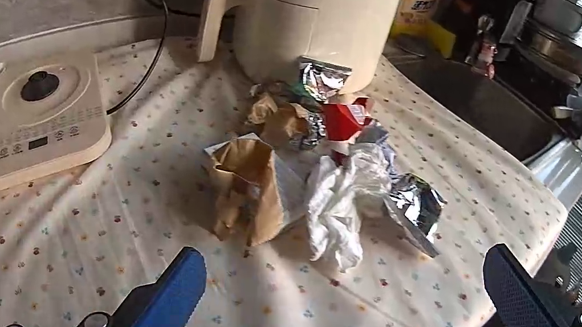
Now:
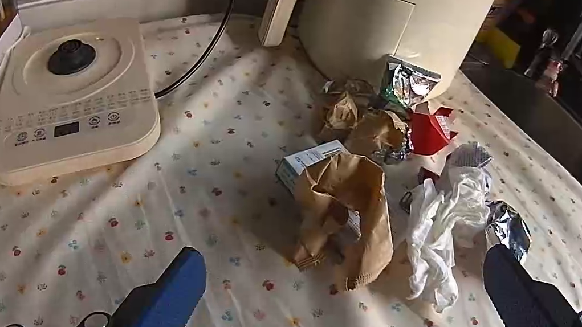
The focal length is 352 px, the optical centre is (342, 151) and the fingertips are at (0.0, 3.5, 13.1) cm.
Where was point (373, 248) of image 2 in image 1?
[264, 211]
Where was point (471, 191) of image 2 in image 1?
[369, 164]
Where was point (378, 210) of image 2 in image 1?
[267, 180]
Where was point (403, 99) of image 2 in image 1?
[316, 93]
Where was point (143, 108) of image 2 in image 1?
[97, 121]
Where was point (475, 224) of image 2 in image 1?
[375, 193]
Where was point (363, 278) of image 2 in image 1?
[259, 237]
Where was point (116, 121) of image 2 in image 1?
[76, 133]
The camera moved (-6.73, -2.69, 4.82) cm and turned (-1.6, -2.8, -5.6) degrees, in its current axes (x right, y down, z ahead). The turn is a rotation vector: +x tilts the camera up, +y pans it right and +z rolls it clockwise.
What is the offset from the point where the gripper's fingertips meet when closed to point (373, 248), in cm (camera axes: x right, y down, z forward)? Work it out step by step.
In image 1: (264, 211)
Lens distortion: small
Corrected for the turn = (264, 211) rotated by (1.6, 2.8, 5.6) degrees = (277, 193)
Shift in x = 277 - 373 = -96 px
Pixels from centre = 277 - 342 = -65 px
Depth = (focal length * move right - pixels from centre * move ahead) / shift = (352 * (-6.73) - (-65) * 4.82) / (-96) = (-2368.96 - (-313.3)) / (-96) = -2055.66 / (-96) = 21.4 cm
Right of the camera: about 2.0 cm
Down from the camera: about 6.1 cm
Offset = (right, down, depth) - fingertips = (2.0, 6.1, 21.4) - (0.0, 3.5, 13.1) = (2.0, 2.6, 8.3) cm
Is that point where the fingertips would close? no
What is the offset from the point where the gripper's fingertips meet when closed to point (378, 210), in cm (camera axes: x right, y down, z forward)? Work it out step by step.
In image 1: (267, 180)
Lens distortion: small
Corrected for the turn = (267, 180) rotated by (1.6, 2.8, 5.6) degrees = (283, 163)
Shift in x = 283 - 378 = -95 px
Pixels from centre = 283 - 342 = -59 px
Depth = (focal length * move right - pixels from centre * move ahead) / shift = (352 * (-6.73) - (-59) * 4.82) / (-95) = (-2368.96 - (-284.38)) / (-95) = -2084.58 / (-95) = 21.9 cm
Right of the camera = (x - centre x) * depth / focal length = (378 - 342) * 21.9 / 352 = 2.2 cm
Down from the camera = (y - centre y) * depth / focal length = (210 - 151) * 21.9 / 352 = 3.7 cm
Offset = (right, down, depth) - fingertips = (2.2, 3.7, 21.9) - (0.0, 3.5, 13.1) = (2.2, 0.2, 8.8) cm
Is that point where the fingertips would close? no
